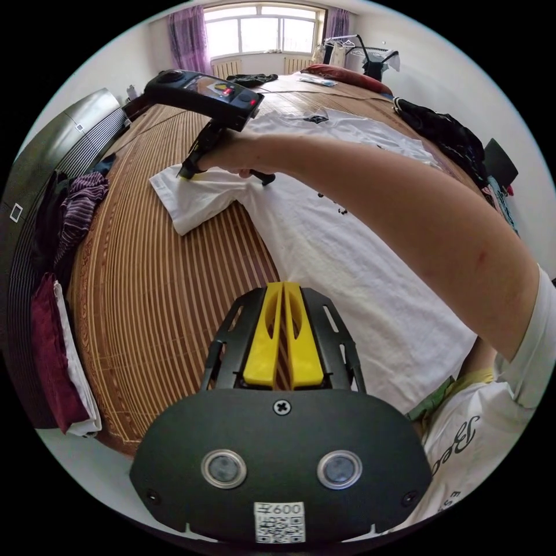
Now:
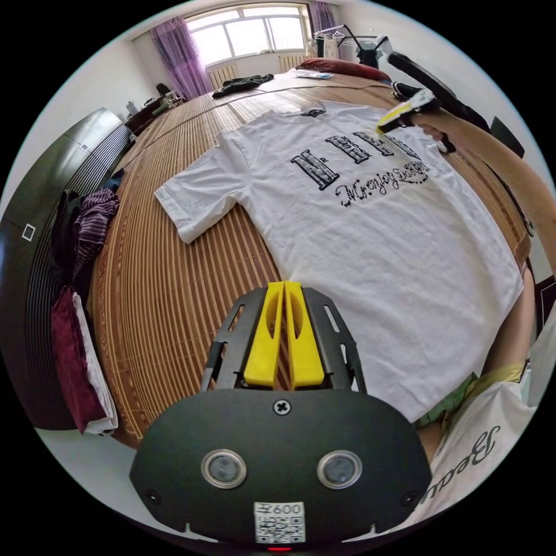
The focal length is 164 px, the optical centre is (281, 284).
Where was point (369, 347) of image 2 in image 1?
[362, 347]
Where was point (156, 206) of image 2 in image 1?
[149, 195]
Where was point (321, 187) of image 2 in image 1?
[320, 194]
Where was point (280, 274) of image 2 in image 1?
[279, 274]
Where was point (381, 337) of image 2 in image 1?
[372, 338]
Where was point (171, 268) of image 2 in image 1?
[163, 261]
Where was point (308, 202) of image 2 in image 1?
[307, 207]
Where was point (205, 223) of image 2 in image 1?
[202, 216]
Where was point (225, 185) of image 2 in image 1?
[225, 180]
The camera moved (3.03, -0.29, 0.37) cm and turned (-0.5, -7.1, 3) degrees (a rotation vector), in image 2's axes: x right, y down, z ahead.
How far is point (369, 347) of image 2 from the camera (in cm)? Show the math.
Same point in image 1: (362, 347)
Lens distortion: too large to triangulate
Depth by eye ≈ 21.6 cm
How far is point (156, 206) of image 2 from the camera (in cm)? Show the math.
Same point in image 1: (149, 195)
Lens distortion: too large to triangulate
Depth by eye ≈ 37.3 cm
